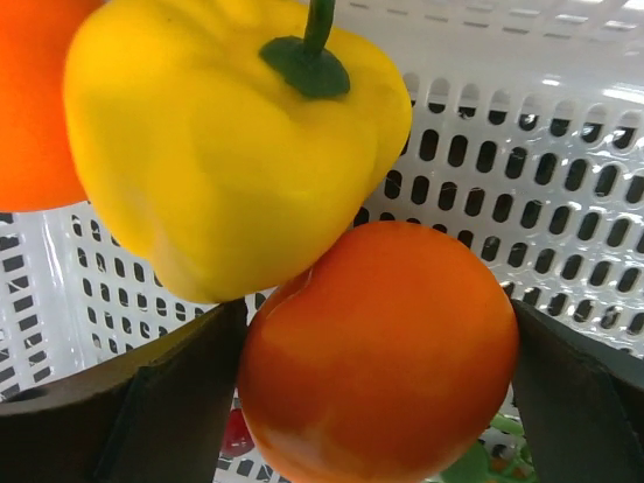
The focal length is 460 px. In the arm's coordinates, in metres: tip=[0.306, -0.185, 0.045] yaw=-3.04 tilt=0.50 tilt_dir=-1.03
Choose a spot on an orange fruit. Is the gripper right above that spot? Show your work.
Orange fruit: at (379, 317)
Spot straight below the gripper: (372, 311)
Error right in the picture ≈ 0.010 m
Error up in the picture ≈ 0.018 m
Picture right, in the arm's axes = (cos(yaw), sin(yaw)) = (cos(-3.04), sin(-3.04)) = (-0.995, -0.101)
Picture up, in the arm's axes = (-sin(yaw), cos(yaw)) = (0.101, -0.995)
Move = error right * picture right + error up * picture up = 0.010 * (-0.995, -0.101) + 0.018 * (0.101, -0.995) = (-0.008, -0.019) m
New position = tip + move = (0.306, -0.185) + (-0.008, -0.019) = (0.298, -0.204) m
Length of the move = sqrt((-0.008)^2 + (-0.019)^2) = 0.021 m
Lined up (within 0.02 m)? 0.021 >= 0.02, so no
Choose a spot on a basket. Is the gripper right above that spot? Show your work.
Basket: at (607, 142)
Spot straight below the gripper: (372, 311)
Error right in the picture ≈ 0.069 m
Error up in the picture ≈ 0.051 m
Picture right, in the arm's axes = (cos(yaw), sin(yaw)) = (cos(-3.04), sin(-3.04)) = (-0.995, -0.101)
Picture up, in the arm's axes = (-sin(yaw), cos(yaw)) = (0.101, -0.995)
Move = error right * picture right + error up * picture up = 0.069 * (-0.995, -0.101) + 0.051 * (0.101, -0.995) = (-0.064, -0.058) m
New position = tip + move = (0.306, -0.185) + (-0.064, -0.058) = (0.242, -0.243) m
Length of the move = sqrt((-0.064)^2 + (-0.058)^2) = 0.086 m
Lined up (within 0.02 m)? 0.086 >= 0.02, so no
